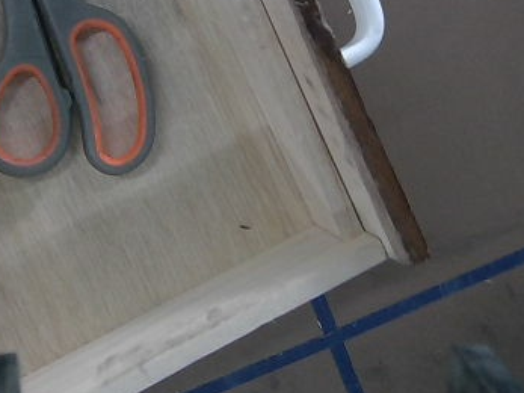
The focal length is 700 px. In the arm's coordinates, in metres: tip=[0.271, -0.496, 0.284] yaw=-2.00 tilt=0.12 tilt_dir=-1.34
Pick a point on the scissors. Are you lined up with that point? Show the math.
Scissors: pixel (50, 23)
Going straight down, the gripper lands at: (173, 230)
Gap right in the image ≈ -0.052 m
Gap up in the image ≈ 0.093 m
Image right, in the arm's axes = (cos(yaw), sin(yaw)) = (cos(-2.00), sin(-2.00)) = (-0.416, -0.909)
Image up, in the arm's axes = (-sin(yaw), cos(yaw)) = (0.909, -0.416)
Move = gap right * image right + gap up * image up = -0.052 * (-0.416, -0.909) + 0.093 * (0.909, -0.416) = (0.106, 0.009) m
Goal = tip + move = (0.271, -0.496) + (0.106, 0.009) = (0.377, -0.487) m
Distance to move = sqrt(0.106^2 + 0.009^2) = 0.106 m
Lined up (within 0.02 m)? 0.106 >= 0.02, so no
